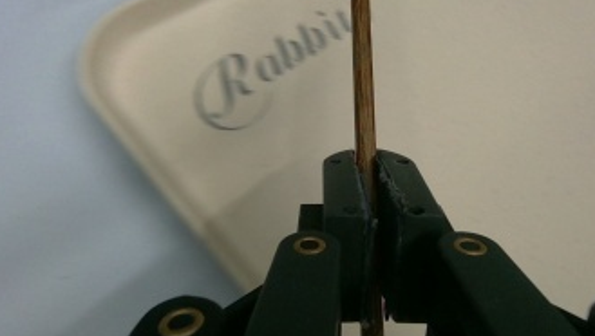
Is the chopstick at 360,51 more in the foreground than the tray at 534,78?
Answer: yep
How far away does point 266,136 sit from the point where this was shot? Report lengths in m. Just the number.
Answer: 0.161
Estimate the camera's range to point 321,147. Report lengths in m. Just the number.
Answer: 0.162
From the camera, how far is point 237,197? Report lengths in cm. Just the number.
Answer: 15.0
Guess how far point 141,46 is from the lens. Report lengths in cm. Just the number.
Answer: 17.1
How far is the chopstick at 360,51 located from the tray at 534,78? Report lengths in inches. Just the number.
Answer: 5.1
